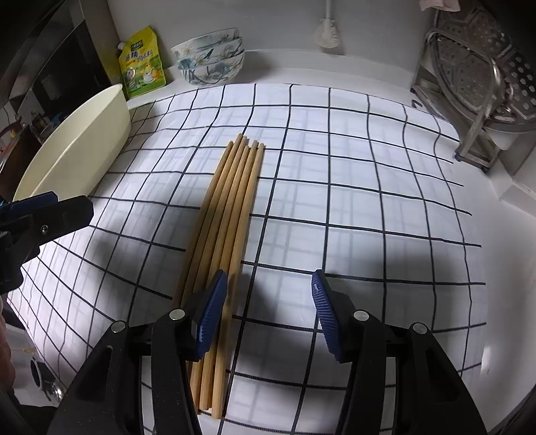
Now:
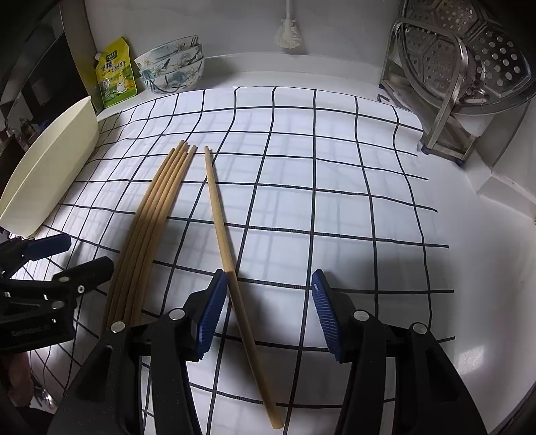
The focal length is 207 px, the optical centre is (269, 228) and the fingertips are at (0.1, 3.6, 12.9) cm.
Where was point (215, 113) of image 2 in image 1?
[269, 108]
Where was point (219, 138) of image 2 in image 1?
[278, 134]
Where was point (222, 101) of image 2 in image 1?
[278, 97]
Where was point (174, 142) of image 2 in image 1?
[229, 135]
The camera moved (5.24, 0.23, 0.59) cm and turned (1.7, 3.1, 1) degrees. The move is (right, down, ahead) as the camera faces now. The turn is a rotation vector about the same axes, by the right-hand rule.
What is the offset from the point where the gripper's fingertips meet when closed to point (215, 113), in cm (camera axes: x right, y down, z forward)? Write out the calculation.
In image 1: (269, 108)
Lens distortion: too large to triangulate
Depth ≈ 22.3 cm
Right of the camera ≈ -6.7 cm
Down from the camera ≈ -14.4 cm
Offset = (right, down, depth) - fingertips = (-6.7, -14.4, 22.3) - (0.1, 3.6, 12.9) = (-6.8, -18.0, 9.4) cm
Between the fingers? no
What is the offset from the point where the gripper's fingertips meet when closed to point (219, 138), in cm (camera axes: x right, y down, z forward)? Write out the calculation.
In image 1: (278, 134)
Lens distortion: too large to triangulate
Depth ≈ 20.4 cm
Right of the camera ≈ -5.4 cm
Down from the camera ≈ -9.8 cm
Offset = (right, down, depth) - fingertips = (-5.4, -9.8, 20.4) - (0.1, 3.6, 12.9) = (-5.5, -13.4, 7.5) cm
Between the fingers? no
